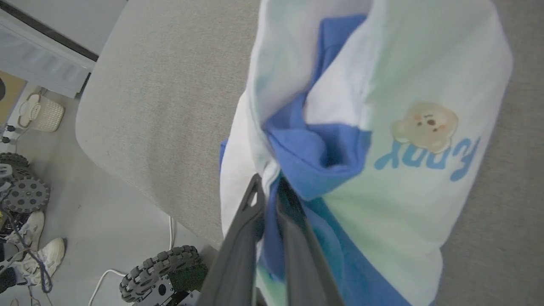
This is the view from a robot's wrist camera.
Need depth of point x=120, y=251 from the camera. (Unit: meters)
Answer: 0.828 m from the camera.
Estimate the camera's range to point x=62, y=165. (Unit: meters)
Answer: I'd say 1.196 m.
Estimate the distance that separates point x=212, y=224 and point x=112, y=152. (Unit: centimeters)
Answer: ~24.2 cm
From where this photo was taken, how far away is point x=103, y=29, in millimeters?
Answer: It's 998 mm away.
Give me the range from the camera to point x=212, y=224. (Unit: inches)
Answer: 9.0 in, roughly.
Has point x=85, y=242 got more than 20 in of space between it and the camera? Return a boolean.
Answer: true
